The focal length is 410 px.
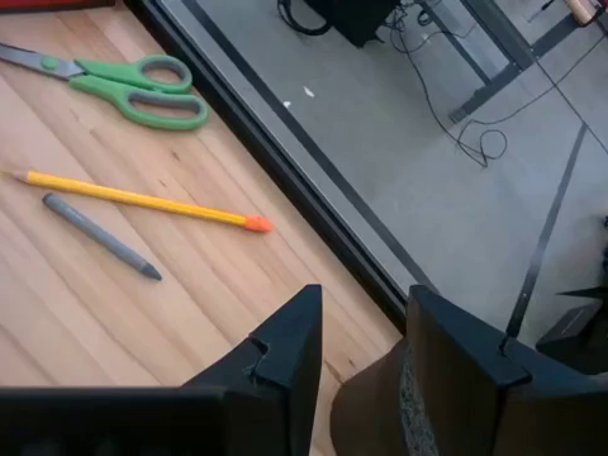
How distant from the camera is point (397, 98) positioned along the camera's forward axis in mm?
2255

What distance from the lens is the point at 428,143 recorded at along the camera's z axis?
7.312 feet

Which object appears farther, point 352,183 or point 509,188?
point 509,188

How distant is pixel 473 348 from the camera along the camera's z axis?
69 millimetres

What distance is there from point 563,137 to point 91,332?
404.0 cm

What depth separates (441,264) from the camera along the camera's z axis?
1.83 meters

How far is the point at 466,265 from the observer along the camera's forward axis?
192.3cm

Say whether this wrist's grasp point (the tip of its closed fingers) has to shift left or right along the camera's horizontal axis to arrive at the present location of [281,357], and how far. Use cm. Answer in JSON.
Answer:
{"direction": "left", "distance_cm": 2.1}

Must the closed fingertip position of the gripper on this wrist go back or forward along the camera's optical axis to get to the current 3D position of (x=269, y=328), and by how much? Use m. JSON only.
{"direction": "back", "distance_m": 0.030}

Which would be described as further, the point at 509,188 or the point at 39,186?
the point at 509,188

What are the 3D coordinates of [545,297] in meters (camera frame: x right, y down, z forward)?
(1.331, 0.381, 2.170)

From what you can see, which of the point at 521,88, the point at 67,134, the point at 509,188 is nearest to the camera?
the point at 67,134

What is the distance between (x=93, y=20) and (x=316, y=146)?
1.40 metres

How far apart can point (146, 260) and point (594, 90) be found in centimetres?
506.7

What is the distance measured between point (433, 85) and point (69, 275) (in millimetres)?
2661

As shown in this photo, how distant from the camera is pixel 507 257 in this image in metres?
2.14

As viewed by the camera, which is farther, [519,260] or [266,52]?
[519,260]

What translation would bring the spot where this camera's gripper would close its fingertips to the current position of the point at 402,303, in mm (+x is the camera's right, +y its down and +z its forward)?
(74, 51, 268)

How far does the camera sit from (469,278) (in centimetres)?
189.0

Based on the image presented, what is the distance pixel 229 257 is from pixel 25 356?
0.461 feet

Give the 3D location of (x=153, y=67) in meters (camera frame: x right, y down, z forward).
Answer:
(-0.129, -0.138, 0.363)

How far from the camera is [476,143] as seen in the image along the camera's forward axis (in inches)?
99.29

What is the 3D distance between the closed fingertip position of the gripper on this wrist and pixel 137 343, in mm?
206

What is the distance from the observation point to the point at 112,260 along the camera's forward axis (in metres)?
0.28

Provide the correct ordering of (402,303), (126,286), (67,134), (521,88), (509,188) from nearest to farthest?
(126,286) < (67,134) < (402,303) < (509,188) < (521,88)

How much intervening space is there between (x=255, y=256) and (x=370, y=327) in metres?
0.12

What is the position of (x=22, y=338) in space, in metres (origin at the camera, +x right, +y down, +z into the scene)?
(-0.156, 0.062, 0.236)
